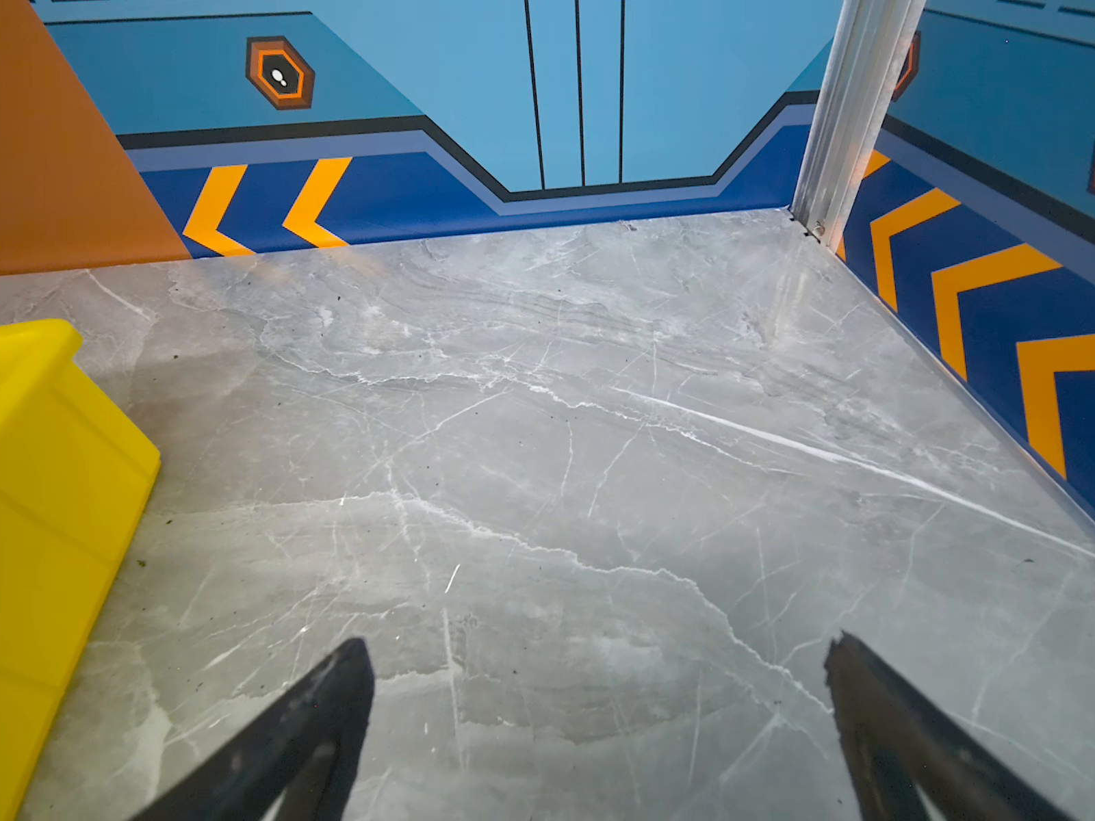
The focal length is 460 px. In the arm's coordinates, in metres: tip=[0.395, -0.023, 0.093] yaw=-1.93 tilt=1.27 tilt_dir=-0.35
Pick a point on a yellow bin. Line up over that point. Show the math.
Yellow bin: at (55, 457)
Where the gripper would land: (608, 763)
Gap right in the image: about -0.210 m
Gap up in the image: about 0.077 m
Image right, in the arm's axes = (cos(yaw), sin(yaw)) = (cos(-1.93), sin(-1.93)) = (-0.352, -0.936)
Image up, in the arm's axes = (-sin(yaw), cos(yaw)) = (0.936, -0.352)
Move = gap right * image right + gap up * image up = -0.210 * (-0.352, -0.936) + 0.077 * (0.936, -0.352) = (0.146, 0.169) m
New position = tip + move = (0.395, -0.023) + (0.146, 0.169) = (0.541, 0.146) m
Length of the move = sqrt(0.146^2 + 0.169^2) = 0.223 m
Lined up already (within 0.02 m)? 0.223 >= 0.02, so no
